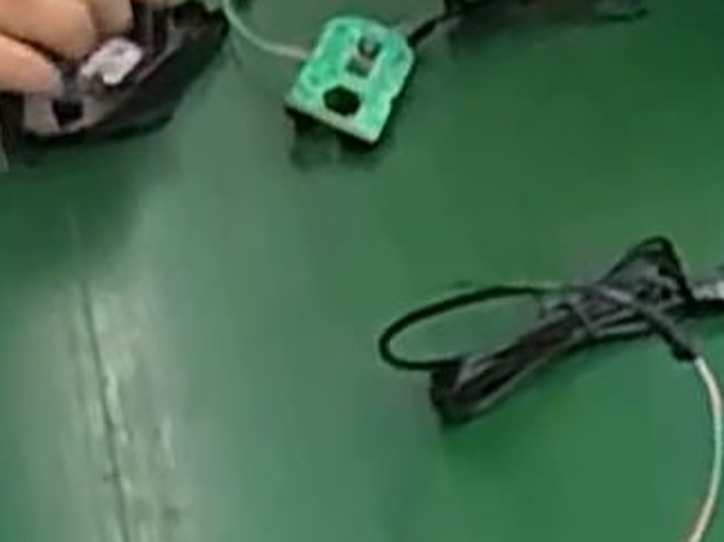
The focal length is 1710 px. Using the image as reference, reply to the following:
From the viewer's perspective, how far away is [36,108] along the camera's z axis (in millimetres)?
620

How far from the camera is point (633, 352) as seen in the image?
1.835 ft

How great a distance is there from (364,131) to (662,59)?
16.0cm

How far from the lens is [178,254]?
0.621 metres

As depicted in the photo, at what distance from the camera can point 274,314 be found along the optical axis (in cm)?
62.5

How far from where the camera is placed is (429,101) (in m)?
0.664

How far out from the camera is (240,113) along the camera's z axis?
631mm

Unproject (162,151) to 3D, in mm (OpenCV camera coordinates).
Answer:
(-74, -44, 628)

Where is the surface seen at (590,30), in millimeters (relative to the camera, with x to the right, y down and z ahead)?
(97, -103, 738)

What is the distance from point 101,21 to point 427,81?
14.1 centimetres

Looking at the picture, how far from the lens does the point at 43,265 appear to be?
24.14 inches

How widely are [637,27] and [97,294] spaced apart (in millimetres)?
270

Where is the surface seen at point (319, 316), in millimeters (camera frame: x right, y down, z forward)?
(-16, 17, 628)

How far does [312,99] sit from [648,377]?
6.36 inches

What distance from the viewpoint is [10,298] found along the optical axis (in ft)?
1.985

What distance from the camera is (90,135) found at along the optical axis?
633 mm

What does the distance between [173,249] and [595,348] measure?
0.531 feet
